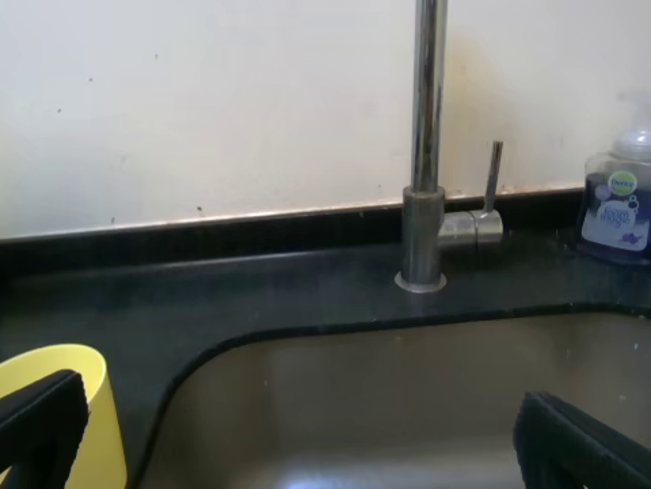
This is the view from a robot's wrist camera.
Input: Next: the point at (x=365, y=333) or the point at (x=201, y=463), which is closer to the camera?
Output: the point at (x=201, y=463)
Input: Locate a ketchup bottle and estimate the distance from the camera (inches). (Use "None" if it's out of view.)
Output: None
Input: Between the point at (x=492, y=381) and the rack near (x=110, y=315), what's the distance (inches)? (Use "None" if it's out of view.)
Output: None
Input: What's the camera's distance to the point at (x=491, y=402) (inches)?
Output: 14.9in
